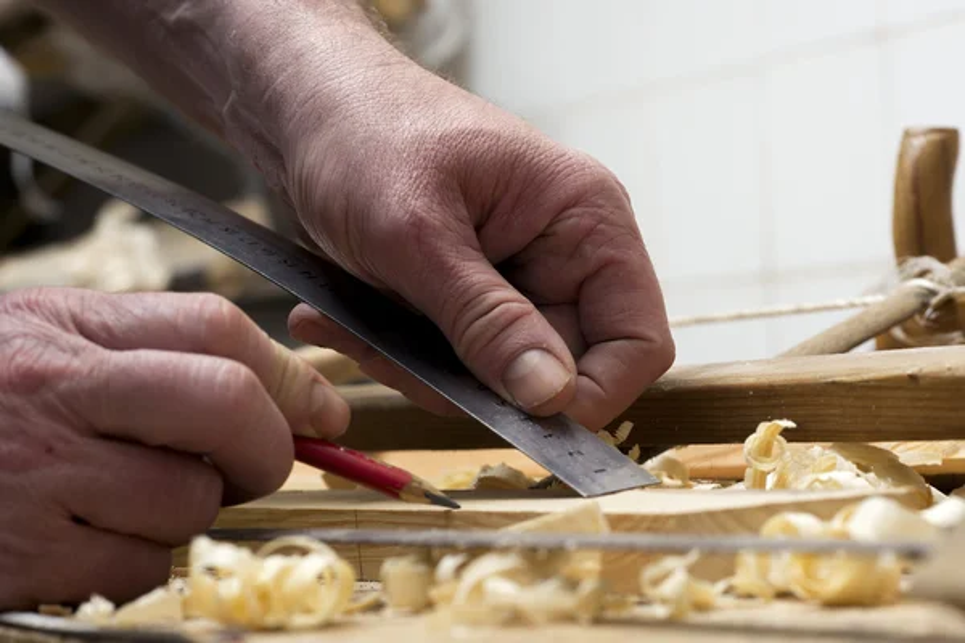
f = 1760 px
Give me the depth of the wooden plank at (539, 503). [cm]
Depth: 63.2 cm.
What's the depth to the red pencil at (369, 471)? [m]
Close to 0.669 m.
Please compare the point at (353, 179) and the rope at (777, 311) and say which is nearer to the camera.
It looks like the point at (353, 179) is nearer.
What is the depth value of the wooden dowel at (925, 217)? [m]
It's roughly 0.959 m from the lens.
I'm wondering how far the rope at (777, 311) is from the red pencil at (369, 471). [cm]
Looks like 35.3 cm.
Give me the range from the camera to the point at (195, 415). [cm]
It's about 59.9 cm away.
